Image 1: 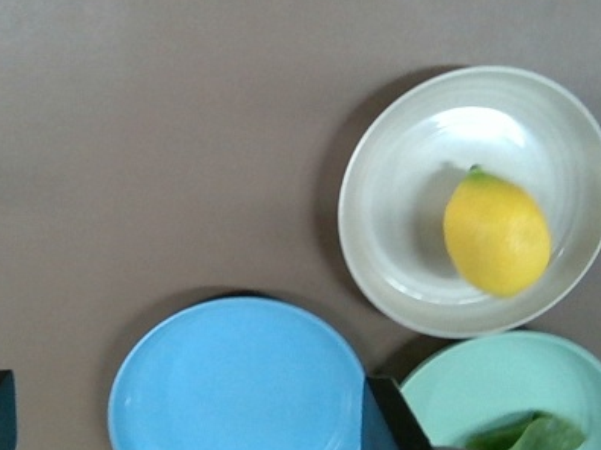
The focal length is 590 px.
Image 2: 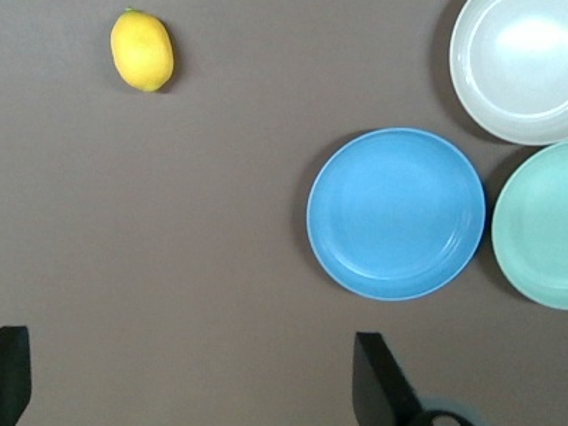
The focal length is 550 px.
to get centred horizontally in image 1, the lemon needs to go left.
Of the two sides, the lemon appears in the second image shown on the left.
